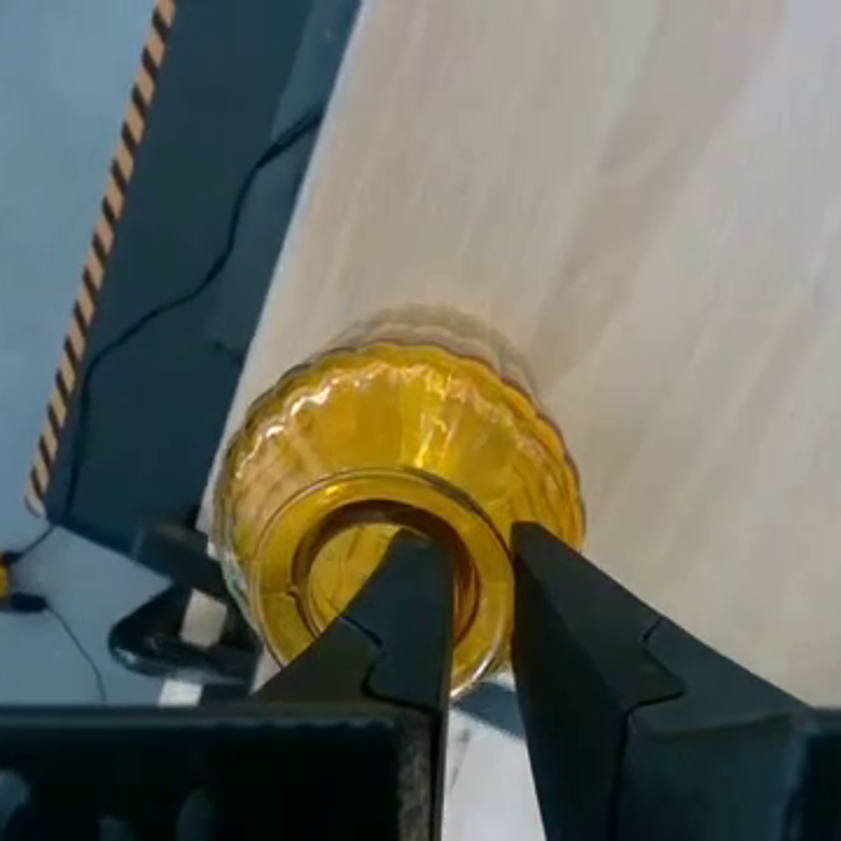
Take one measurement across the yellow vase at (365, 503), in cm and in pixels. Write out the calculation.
Actual size ~ 6.2 cm
Opposite edges: (219, 481), (582, 536)
Size in pixels = sqrt((582 - 219)**2 + (536 - 481)**2) = 367 px
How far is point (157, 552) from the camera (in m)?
0.20
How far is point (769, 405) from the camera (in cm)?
19.2
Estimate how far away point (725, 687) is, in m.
0.06
